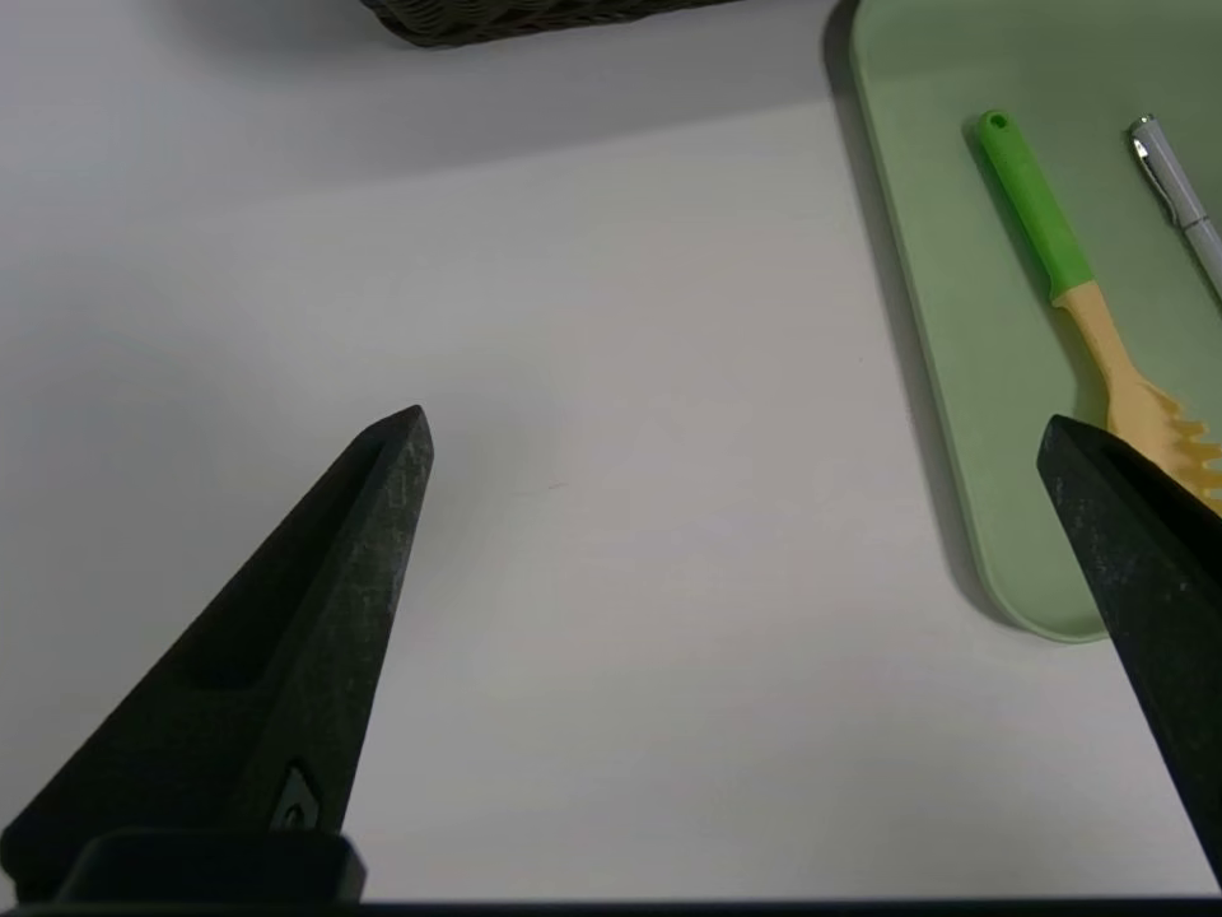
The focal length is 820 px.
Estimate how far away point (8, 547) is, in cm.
29.0
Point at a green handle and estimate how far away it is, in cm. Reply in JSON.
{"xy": [1002, 138], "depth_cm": 31.3}
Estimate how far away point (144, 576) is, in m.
0.29
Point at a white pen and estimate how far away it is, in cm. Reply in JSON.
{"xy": [1160, 167], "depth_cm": 31.9}
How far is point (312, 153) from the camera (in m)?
0.31
